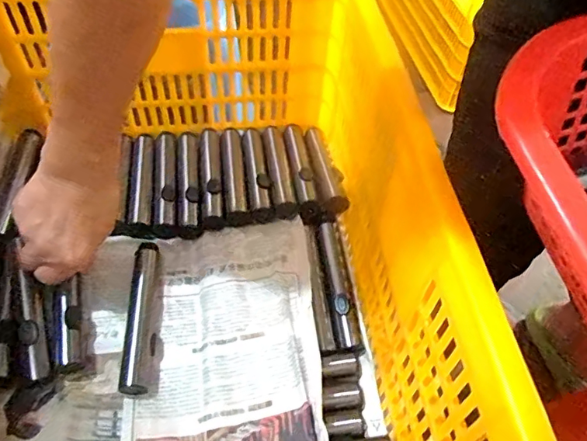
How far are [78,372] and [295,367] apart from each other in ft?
0.655

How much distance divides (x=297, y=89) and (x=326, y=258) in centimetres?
21.5

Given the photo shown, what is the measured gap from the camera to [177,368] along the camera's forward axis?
1.569 ft

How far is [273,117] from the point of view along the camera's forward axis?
0.648 m

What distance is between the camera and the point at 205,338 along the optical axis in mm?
488

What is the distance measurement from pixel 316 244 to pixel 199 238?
0.419 feet

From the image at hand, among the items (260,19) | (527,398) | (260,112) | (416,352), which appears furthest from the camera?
(260,112)

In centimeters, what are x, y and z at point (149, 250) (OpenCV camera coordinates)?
(-15.0, 3.1, 52.7)

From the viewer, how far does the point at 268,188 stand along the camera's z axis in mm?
577

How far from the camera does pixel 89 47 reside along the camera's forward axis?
32.5 centimetres

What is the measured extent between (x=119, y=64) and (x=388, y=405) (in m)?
0.357

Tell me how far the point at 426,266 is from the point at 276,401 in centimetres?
19.4

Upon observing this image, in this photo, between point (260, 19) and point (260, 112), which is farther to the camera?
point (260, 112)

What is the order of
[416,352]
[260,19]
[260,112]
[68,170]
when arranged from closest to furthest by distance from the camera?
[416,352] < [68,170] < [260,19] < [260,112]

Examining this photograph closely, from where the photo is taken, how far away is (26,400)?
1.441 ft

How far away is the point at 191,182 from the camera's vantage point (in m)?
0.584

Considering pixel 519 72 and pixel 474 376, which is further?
pixel 474 376

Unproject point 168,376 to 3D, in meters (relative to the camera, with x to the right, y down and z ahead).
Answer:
(-0.116, 0.146, 0.473)

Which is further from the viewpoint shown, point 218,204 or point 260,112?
point 260,112

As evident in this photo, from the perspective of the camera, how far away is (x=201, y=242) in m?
0.551

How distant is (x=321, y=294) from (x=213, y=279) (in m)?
0.112

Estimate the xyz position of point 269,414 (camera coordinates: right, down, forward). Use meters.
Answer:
(-0.021, 0.170, 0.442)

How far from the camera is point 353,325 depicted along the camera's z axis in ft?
1.675
